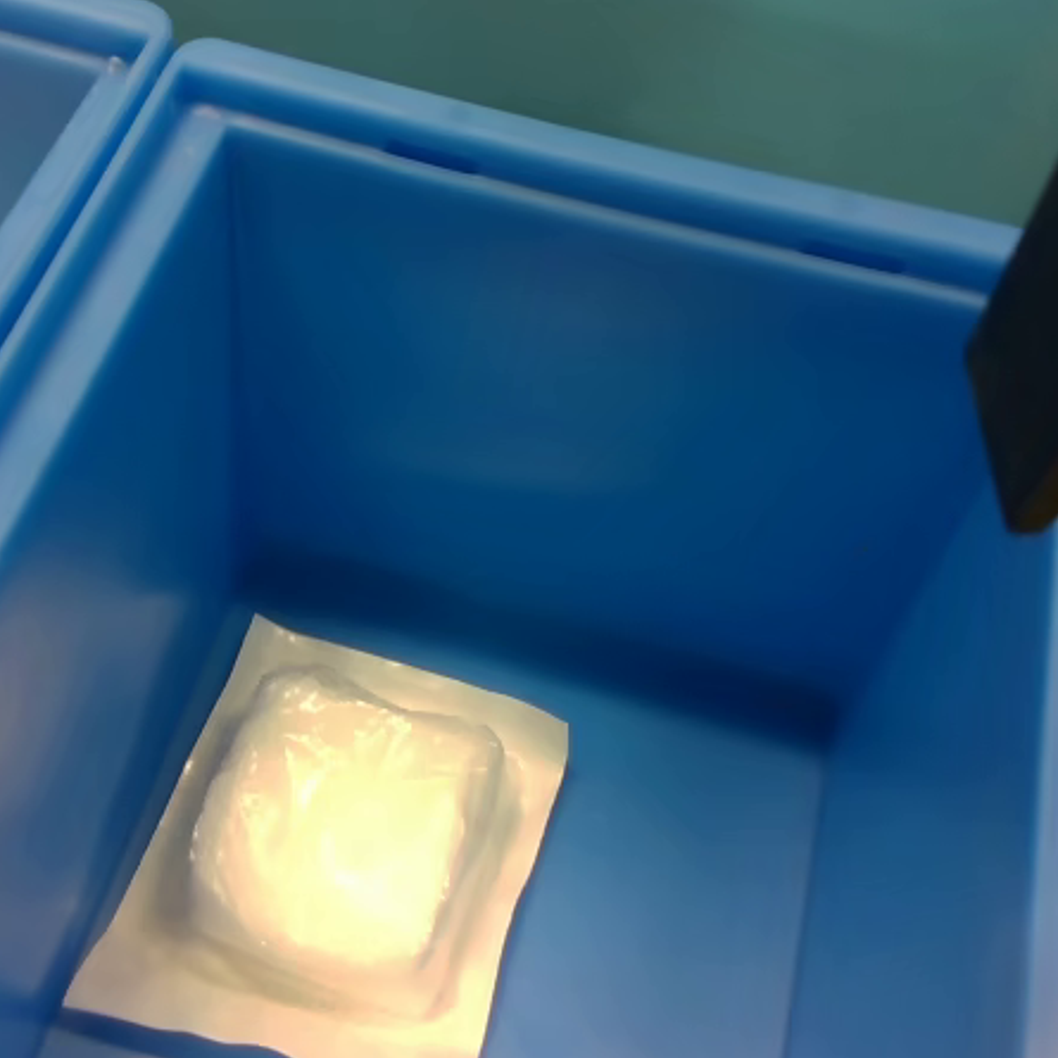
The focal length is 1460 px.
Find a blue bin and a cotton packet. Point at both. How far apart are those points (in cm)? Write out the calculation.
Blue bin: at (578, 424), depth ≈ 27.5 cm
Cotton packet: at (319, 907), depth ≈ 26.1 cm
Difference in the image plane ≈ 9.9 cm
Depth difference = 27.5 - 26.1 = 1.4 cm
Total distance = √(difference in the image plane² + depth difference²) = √(9.9² + 1.4²) = 10.0 cm
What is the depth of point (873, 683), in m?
0.300
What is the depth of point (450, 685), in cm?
32.5
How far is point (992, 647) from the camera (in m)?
0.230
